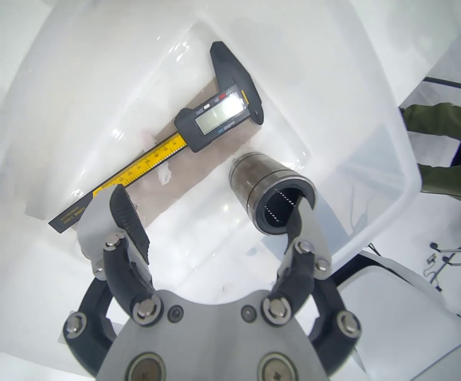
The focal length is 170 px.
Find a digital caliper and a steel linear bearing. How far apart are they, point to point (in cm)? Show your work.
Digital caliper: at (213, 121), depth ≈ 14.2 cm
Steel linear bearing: at (266, 187), depth ≈ 11.6 cm
Offset across the image ≈ 6.6 cm
Depth offset = 14.2 − 11.6 = 2.6 cm
Total distance = √(offset across the image² + depth offset²) = √(6.6² + 2.6²) = 7.1 cm
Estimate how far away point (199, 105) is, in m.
0.151
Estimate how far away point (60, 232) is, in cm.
17.0
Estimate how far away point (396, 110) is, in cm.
18.4
